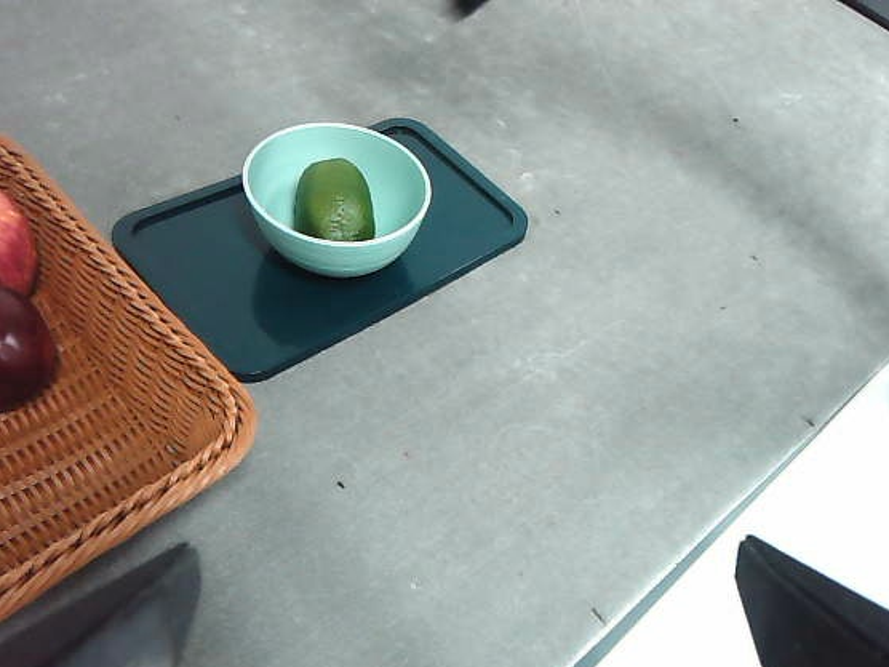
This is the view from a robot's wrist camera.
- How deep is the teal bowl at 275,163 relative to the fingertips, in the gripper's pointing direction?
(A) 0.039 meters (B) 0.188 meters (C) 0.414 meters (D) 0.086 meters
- C
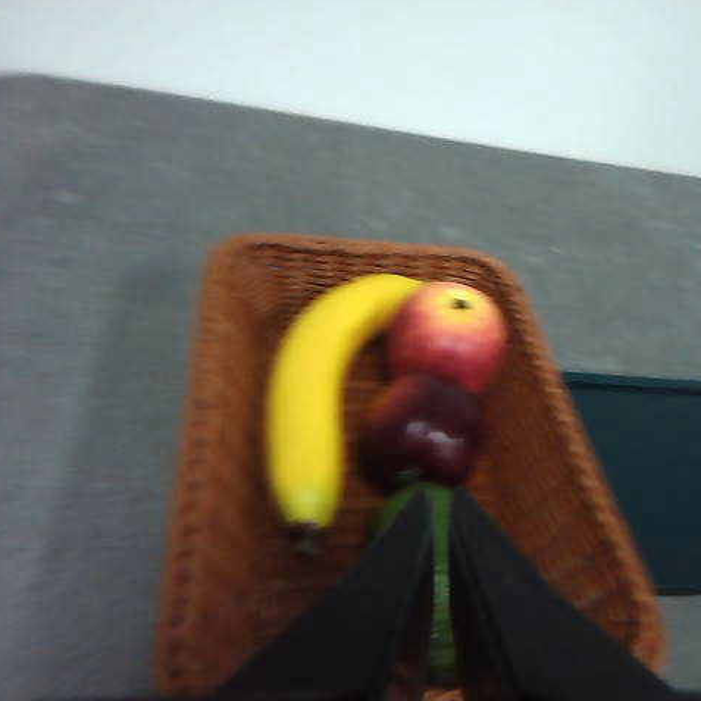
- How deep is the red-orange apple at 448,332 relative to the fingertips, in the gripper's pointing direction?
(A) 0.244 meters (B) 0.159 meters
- A
